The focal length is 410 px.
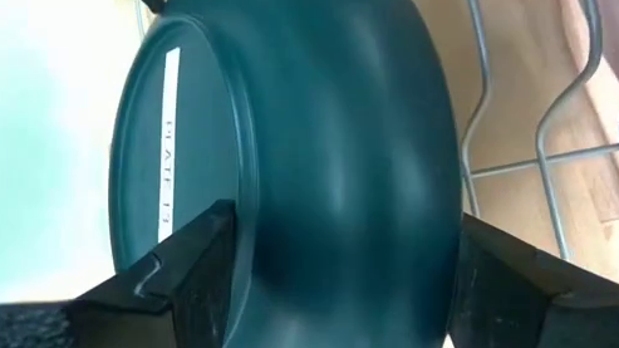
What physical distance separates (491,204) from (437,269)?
97 mm

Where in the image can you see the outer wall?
(347, 180)

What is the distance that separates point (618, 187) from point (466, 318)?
114 millimetres

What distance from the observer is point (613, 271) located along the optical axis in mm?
157

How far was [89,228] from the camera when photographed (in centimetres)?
27.4

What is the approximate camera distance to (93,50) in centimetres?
27.8

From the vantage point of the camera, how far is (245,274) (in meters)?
0.098

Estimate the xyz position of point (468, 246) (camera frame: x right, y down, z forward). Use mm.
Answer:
(32, 15, 83)

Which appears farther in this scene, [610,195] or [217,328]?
[610,195]

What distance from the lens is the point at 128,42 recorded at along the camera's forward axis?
0.867 ft

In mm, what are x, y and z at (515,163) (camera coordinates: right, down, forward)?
(86, -4, 170)

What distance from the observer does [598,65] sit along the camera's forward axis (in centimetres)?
15.8

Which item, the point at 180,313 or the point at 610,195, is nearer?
the point at 180,313

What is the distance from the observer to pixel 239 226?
0.334 ft

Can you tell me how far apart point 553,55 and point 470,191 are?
0.065 m

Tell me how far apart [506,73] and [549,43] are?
2.0 centimetres

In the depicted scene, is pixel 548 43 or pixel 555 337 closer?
pixel 555 337

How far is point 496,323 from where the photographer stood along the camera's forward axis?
0.245ft
